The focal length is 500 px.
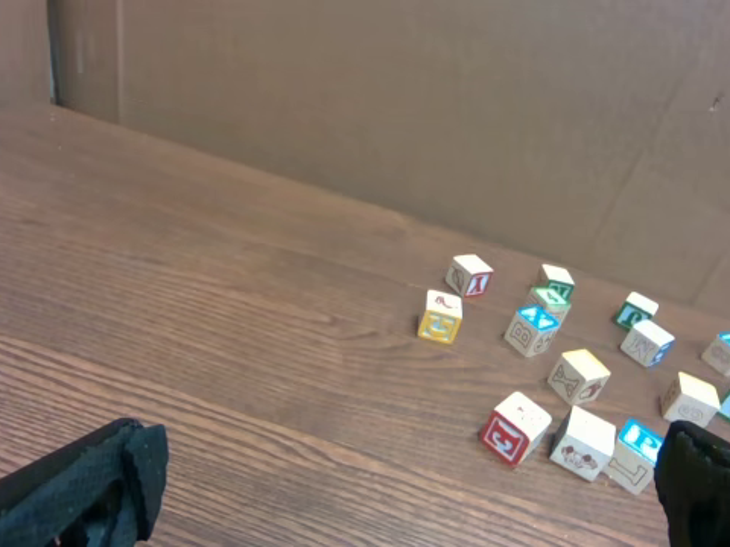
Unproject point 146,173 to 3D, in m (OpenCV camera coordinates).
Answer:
(-0.238, -0.109, 0.554)

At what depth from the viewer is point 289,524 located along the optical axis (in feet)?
0.826

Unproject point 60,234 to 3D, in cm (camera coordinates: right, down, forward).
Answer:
(-25.0, -3.2, 41.9)

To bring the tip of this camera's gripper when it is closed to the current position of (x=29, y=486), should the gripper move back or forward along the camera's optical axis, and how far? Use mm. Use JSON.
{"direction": "back", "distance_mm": 29}

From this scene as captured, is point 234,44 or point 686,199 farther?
point 234,44

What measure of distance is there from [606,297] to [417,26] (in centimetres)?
37.4

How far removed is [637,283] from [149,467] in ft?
2.132

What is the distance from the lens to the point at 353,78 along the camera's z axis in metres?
0.585

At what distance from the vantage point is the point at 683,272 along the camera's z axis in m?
0.588

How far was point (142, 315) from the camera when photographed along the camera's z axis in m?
0.358

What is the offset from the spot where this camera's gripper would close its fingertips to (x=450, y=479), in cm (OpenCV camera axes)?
(4.8, 9.1, 20.1)

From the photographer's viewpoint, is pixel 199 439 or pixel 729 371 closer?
pixel 199 439

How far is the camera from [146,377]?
1.024 ft

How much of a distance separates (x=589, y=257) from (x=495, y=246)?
12.4cm

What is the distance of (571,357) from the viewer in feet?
1.252

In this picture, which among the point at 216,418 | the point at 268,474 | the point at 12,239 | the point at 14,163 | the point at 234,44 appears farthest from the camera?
the point at 234,44

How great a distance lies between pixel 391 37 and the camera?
55.3 cm

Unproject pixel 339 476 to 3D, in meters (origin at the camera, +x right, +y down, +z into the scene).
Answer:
(-0.014, 0.116, 0.282)

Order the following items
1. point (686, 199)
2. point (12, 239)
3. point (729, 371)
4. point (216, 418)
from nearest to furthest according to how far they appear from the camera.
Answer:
point (216, 418)
point (12, 239)
point (729, 371)
point (686, 199)

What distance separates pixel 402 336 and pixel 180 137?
45.0 cm

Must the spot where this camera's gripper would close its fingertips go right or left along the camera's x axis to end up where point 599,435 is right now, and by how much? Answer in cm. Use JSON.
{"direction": "right", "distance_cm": 14.9}

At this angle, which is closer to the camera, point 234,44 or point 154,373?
point 154,373

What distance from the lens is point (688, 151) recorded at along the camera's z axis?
0.526 metres

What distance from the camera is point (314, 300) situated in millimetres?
422

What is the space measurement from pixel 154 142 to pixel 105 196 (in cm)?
17.1

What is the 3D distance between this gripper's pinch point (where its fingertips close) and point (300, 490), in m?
0.197

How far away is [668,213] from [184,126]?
617mm
